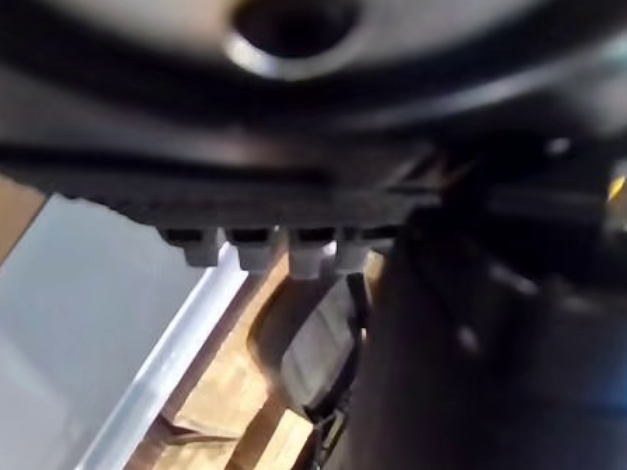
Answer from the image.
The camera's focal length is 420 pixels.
does the spot at (x=25, y=400) sit closer to the lens than the spot at pixel (x=551, y=4) does
Yes or no?
no
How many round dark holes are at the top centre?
Just one.
is the spot at pixel (x=525, y=285) behind the spot at pixel (x=32, y=343) depth-wise
Yes or no?
no
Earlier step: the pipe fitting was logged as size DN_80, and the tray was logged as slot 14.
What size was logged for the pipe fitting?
DN_80
Do you think the spot at pixel (x=530, y=369) or the spot at pixel (x=21, y=385) is closer to the camera?
the spot at pixel (x=530, y=369)
Would you say the spot at pixel (x=87, y=178) or the spot at pixel (x=87, y=369) is farther from the camera?
the spot at pixel (x=87, y=369)
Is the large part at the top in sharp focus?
No, the large part at the top looks blurry.
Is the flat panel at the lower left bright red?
No, the panel at the lower left is grey.
